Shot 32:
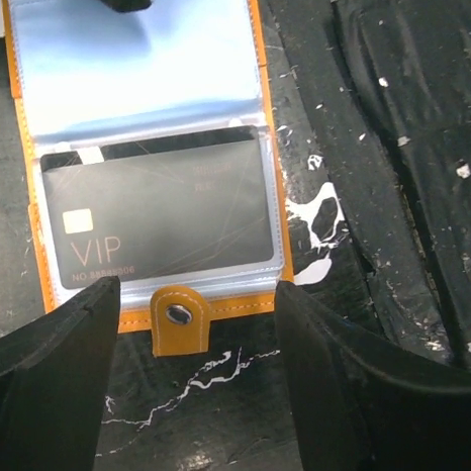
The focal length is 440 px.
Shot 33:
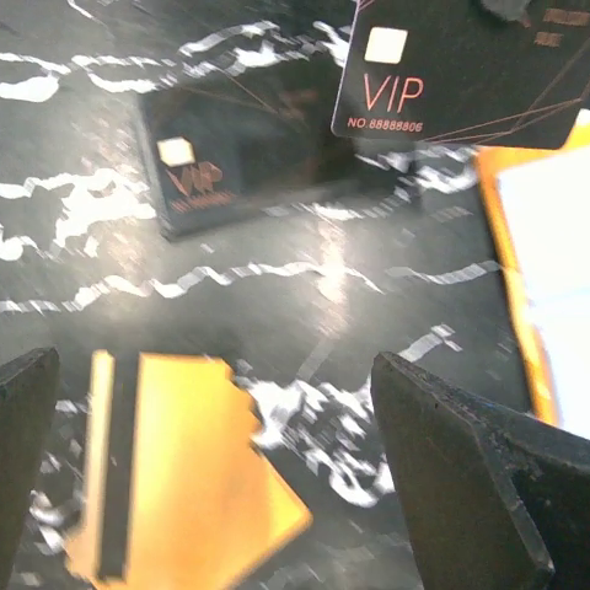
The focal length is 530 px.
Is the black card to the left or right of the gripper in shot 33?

right

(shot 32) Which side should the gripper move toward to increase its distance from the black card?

right

